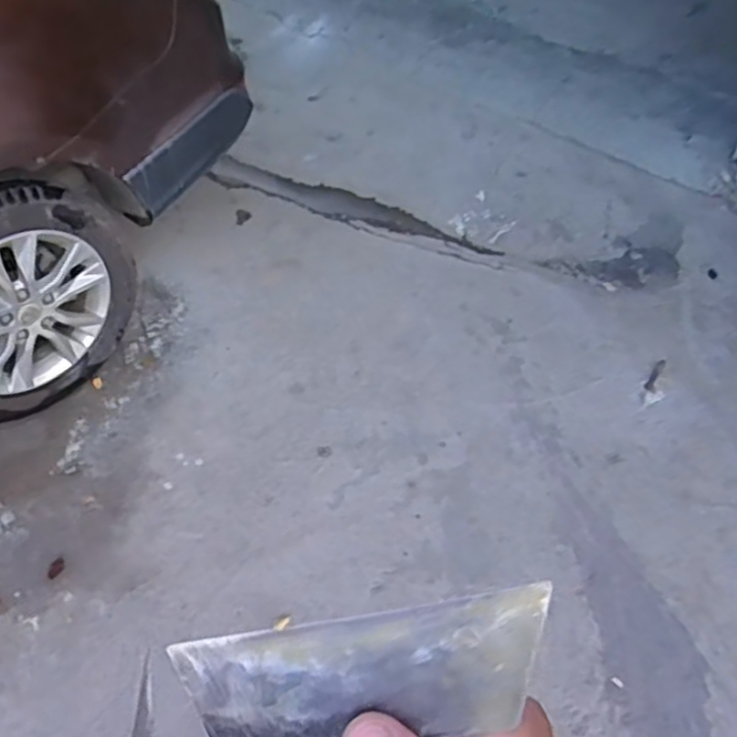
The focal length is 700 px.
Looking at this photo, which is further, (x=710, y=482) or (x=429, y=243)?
(x=429, y=243)

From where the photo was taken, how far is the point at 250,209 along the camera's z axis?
233.7cm

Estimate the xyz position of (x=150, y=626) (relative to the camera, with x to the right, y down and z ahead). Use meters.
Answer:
(-0.459, 0.541, 1.478)

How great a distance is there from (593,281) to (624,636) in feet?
3.370

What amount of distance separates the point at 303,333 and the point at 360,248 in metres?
0.371

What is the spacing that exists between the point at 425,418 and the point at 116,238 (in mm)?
912

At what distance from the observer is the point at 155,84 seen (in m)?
1.653

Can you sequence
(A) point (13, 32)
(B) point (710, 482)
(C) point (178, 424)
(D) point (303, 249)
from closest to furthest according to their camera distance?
(A) point (13, 32)
(B) point (710, 482)
(C) point (178, 424)
(D) point (303, 249)

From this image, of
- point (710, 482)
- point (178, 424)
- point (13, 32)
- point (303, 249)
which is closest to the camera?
point (13, 32)

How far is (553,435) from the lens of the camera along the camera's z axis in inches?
68.88

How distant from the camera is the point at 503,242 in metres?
2.190

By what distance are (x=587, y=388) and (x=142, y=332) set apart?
125.9 centimetres

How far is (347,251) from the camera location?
215.6 cm

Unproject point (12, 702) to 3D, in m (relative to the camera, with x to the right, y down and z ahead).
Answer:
(-0.711, 0.665, 1.407)

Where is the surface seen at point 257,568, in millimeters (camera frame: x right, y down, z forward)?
(-246, 442, 1562)

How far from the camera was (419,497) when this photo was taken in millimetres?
1646

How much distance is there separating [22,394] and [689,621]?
64.18 inches

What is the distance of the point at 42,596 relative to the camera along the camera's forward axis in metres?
1.545

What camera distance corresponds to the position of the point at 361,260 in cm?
213.3

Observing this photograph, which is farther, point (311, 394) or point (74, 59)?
point (311, 394)

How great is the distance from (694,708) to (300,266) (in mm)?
1474

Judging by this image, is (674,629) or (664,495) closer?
(674,629)

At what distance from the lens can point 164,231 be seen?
220.6 centimetres
